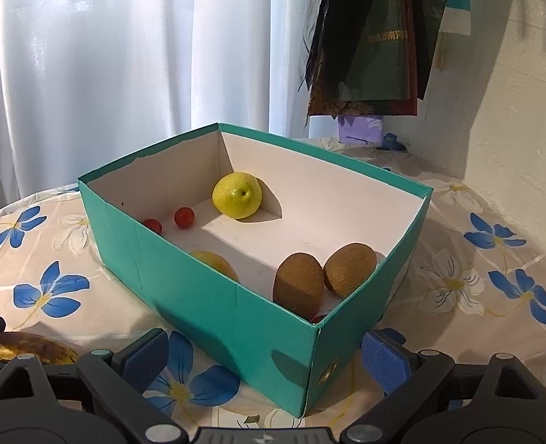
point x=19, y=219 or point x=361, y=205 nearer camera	point x=361, y=205
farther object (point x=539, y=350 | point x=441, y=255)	point x=441, y=255
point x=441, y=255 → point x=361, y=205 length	13 centimeters
